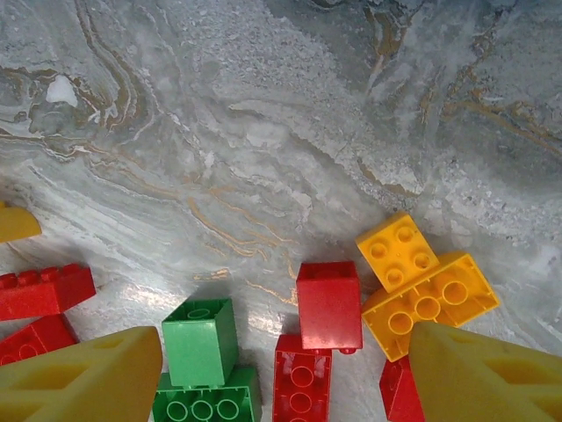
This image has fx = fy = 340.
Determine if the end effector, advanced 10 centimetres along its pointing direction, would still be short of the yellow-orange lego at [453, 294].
no
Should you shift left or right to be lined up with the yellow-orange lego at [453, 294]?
right
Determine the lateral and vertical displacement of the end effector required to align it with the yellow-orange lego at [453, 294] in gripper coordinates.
8.9 centimetres right; 4.4 centimetres down
